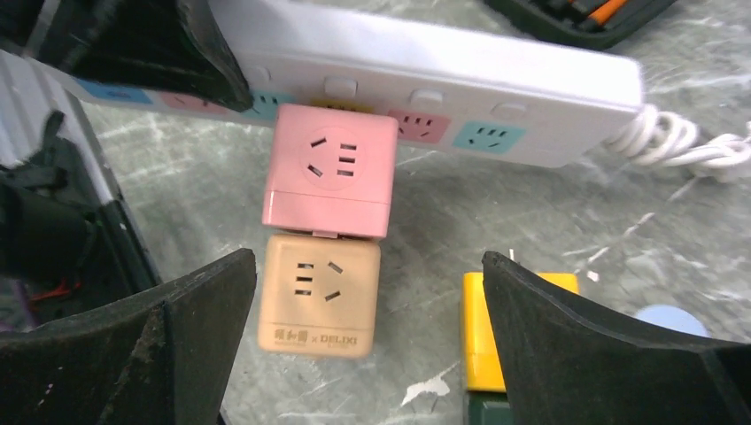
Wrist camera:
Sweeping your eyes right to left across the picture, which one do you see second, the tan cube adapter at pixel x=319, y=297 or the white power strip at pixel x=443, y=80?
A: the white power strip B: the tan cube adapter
B
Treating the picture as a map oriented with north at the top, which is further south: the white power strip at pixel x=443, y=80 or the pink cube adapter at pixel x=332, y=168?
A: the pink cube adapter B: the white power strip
A
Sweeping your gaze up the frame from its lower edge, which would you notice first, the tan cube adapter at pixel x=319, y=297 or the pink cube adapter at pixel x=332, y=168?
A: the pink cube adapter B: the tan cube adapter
B
